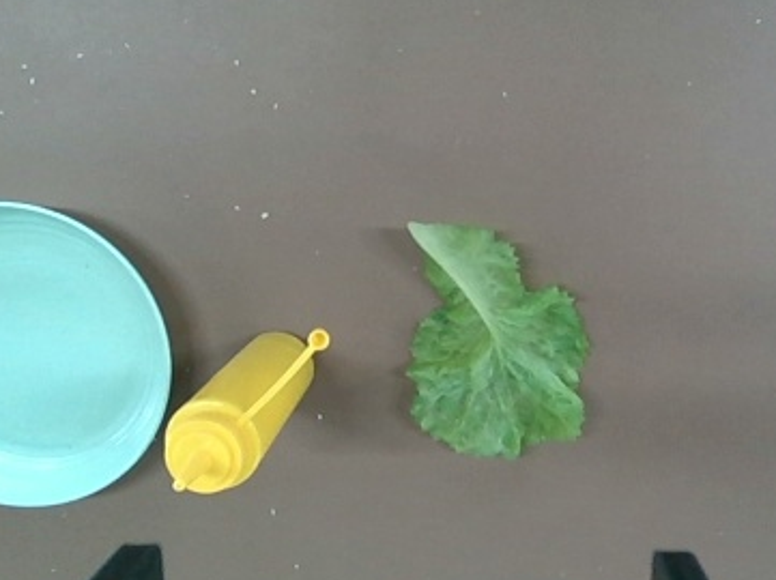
> If this picture were rotated 180 degrees, would the leaf end up to the right or left of the yellow squeeze bottle at (218, 437)?
A) left
B) right
A)
> In standard image coordinates, is the x value of the yellow squeeze bottle at (218, 437) greater than half the image width?
A) yes
B) no
B)
